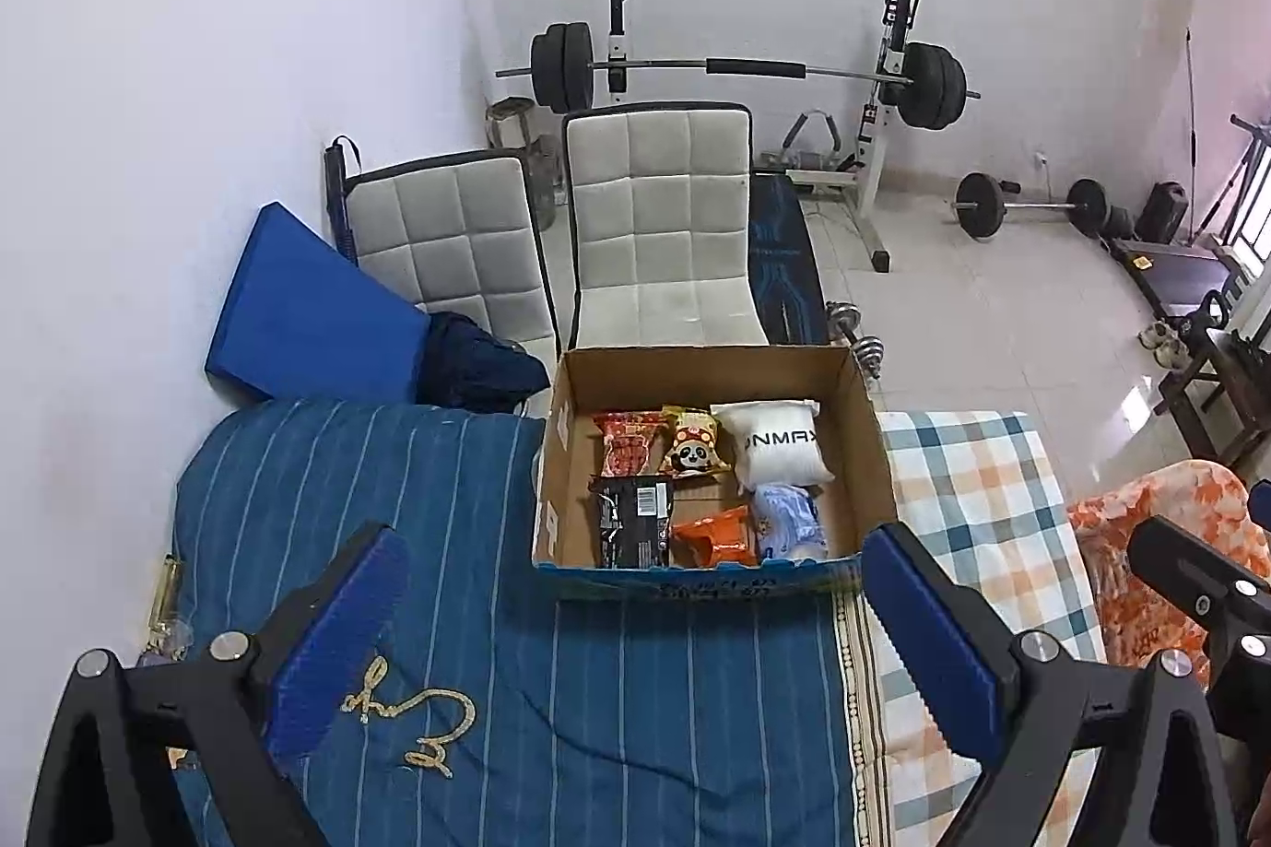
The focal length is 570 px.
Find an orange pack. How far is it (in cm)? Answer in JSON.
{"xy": [713, 534], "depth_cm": 53.5}
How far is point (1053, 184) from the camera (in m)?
2.196
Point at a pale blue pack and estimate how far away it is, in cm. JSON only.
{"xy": [788, 518], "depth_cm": 54.3}
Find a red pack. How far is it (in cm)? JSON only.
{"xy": [627, 441], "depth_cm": 62.8}
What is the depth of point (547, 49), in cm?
158.1
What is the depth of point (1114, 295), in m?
1.890
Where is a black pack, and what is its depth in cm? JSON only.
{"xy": [634, 521], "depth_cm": 56.8}
